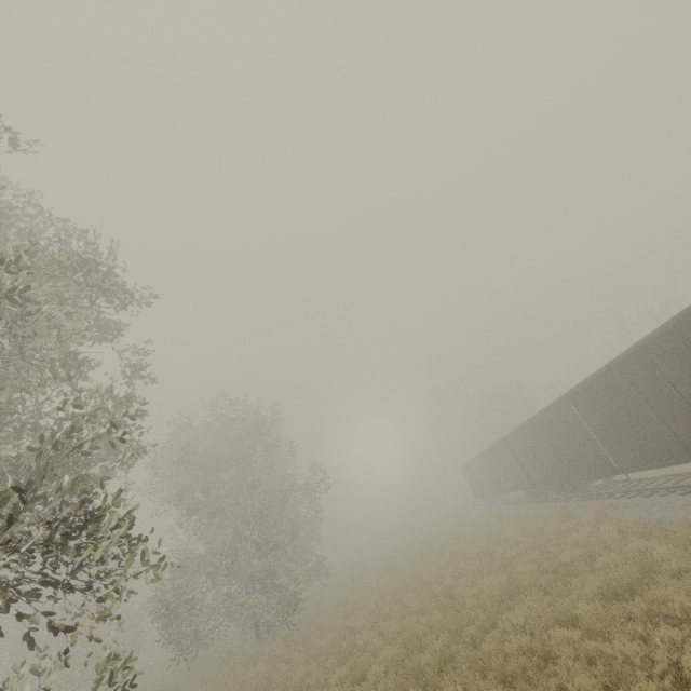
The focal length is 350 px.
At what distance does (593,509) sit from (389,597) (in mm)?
10801

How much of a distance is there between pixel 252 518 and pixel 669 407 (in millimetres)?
20296

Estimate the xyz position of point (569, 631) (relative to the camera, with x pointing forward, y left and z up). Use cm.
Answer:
(730, -473, -603)

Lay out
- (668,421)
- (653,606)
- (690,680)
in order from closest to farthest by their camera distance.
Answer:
(690,680)
(653,606)
(668,421)

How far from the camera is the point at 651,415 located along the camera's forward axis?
1159cm

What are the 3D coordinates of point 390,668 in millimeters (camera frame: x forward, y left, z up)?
(9727, -1261, -9103)

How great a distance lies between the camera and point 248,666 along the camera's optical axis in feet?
57.9

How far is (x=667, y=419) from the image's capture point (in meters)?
11.1

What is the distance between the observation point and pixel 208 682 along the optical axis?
16.9m

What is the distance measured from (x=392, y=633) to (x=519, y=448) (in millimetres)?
14682

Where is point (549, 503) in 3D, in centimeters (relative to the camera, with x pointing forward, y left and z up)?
(2283, -1345, -1045)

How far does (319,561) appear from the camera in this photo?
31031 millimetres

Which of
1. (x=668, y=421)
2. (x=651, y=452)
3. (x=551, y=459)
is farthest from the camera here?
(x=551, y=459)

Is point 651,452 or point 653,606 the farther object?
point 651,452

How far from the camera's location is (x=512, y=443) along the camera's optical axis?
77.3ft

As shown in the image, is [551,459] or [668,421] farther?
[551,459]

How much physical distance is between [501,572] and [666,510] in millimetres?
6130

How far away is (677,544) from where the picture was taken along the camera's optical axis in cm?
934

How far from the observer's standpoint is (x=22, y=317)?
6.41 m

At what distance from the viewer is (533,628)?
28.1 ft

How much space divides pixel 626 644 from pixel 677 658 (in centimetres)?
70

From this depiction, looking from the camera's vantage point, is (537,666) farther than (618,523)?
No

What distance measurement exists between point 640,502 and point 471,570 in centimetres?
746
